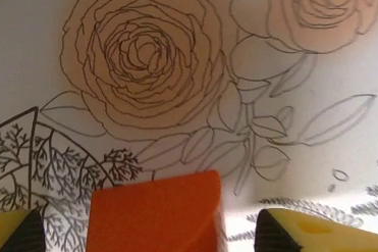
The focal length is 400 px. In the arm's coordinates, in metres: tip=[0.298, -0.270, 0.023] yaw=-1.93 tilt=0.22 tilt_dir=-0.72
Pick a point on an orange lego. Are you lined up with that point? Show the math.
Orange lego: pixel (154, 245)
Spot straight below the gripper: (149, 227)
Gap right in the picture ≈ 0.000 m
Gap up in the picture ≈ 0.009 m, after correcting for the viewing angle (in raw pixels, the point is below the landing spot)
Picture right, in the arm's axes = (cos(yaw), sin(yaw)) = (cos(-1.93), sin(-1.93)) = (-0.352, -0.936)
Picture up, in the arm's axes = (-sin(yaw), cos(yaw)) = (0.936, -0.352)
Move = gap right × picture right + gap up × picture up = 0.000 × (-0.352, -0.936) + 0.009 × (0.936, -0.352) = (0.008, -0.003) m
New position = tip + move = (0.298, -0.270) + (0.008, -0.003) = (0.306, -0.273) m
Distance to move = √(0.008² + (-0.003)²) = 0.009 m
Lined up (within 0.02 m)? 0.009 < 0.02, so yes
